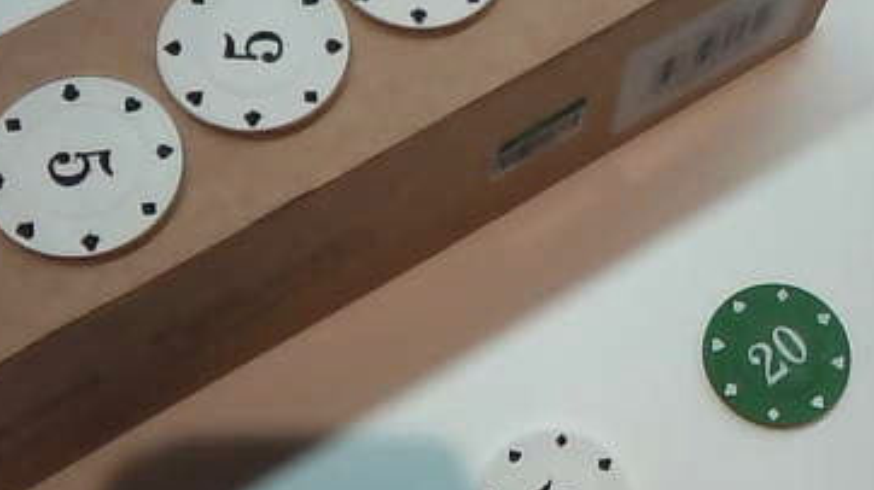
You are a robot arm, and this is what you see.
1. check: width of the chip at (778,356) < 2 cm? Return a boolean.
false
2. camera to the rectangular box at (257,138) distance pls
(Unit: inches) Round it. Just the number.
9
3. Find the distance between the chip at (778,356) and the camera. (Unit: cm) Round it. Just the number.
29
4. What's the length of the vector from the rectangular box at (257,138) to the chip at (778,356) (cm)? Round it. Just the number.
14
